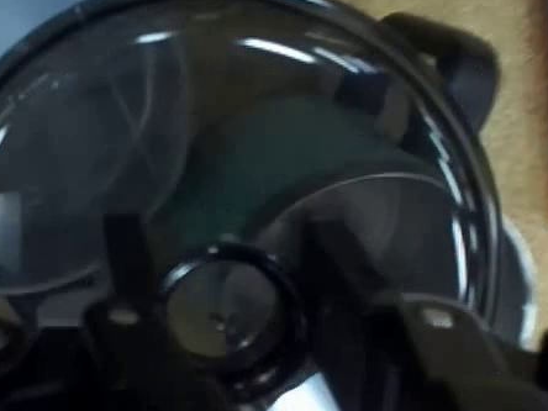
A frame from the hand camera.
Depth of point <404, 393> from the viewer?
roughly 12.8 centimeters

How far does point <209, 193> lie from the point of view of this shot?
roughly 17.8 centimeters

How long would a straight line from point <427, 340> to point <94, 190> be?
roughly 7.6 centimeters

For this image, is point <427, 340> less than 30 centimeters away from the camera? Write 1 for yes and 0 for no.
1

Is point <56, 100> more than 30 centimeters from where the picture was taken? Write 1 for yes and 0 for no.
0

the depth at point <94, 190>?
roughly 17.7 centimeters

